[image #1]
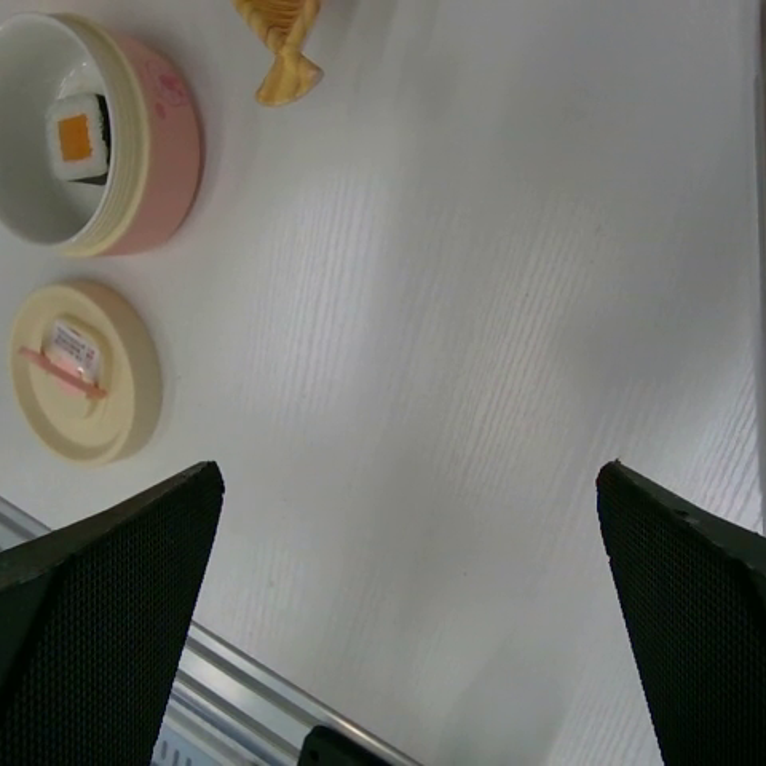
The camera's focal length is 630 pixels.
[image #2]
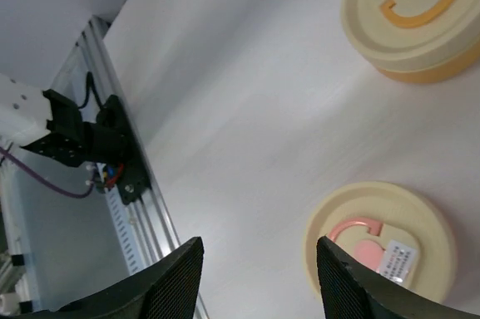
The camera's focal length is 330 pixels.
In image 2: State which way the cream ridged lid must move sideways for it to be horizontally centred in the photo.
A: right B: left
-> B
